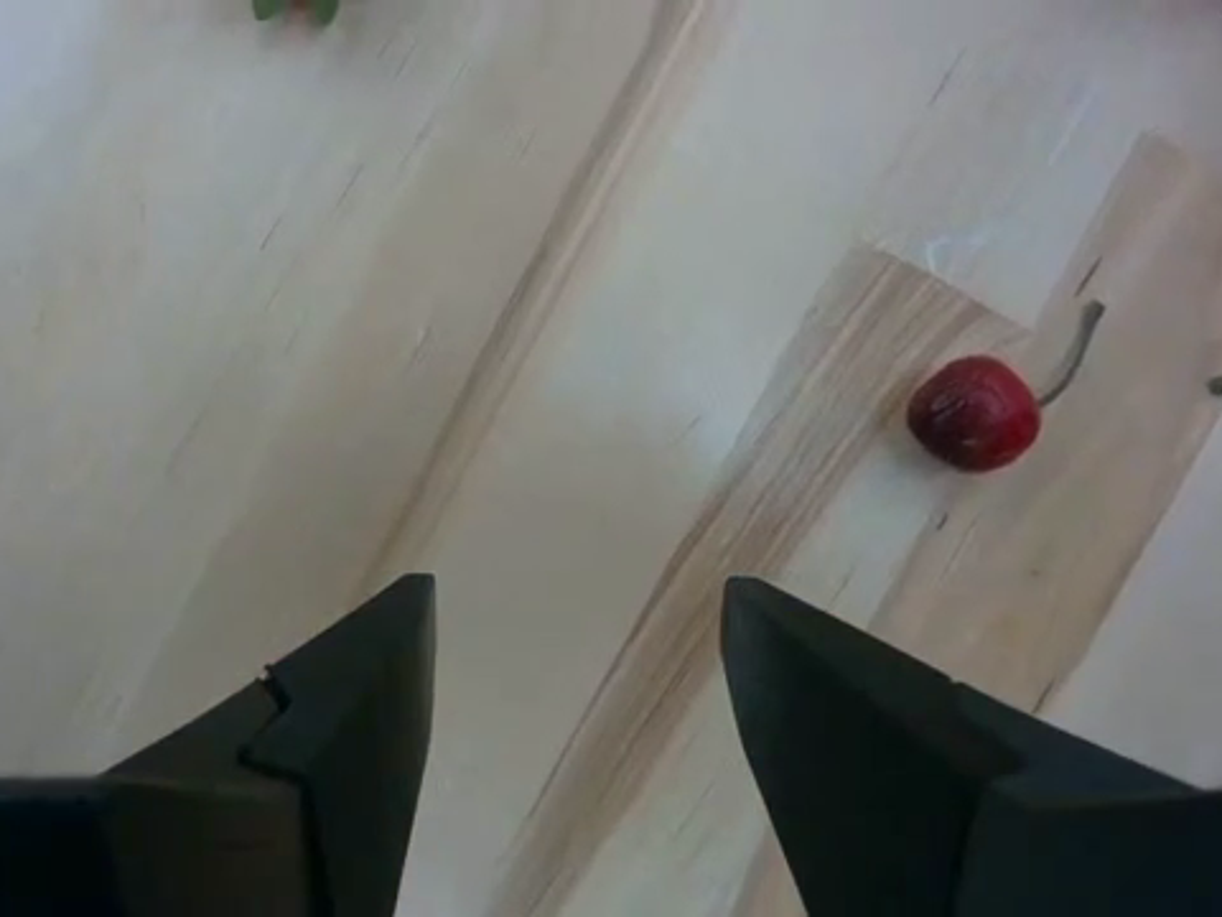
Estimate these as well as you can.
The red cherry measures 0.9 in across.
Relative to the camera, the red cherry sits at a depth of 6.2 in.
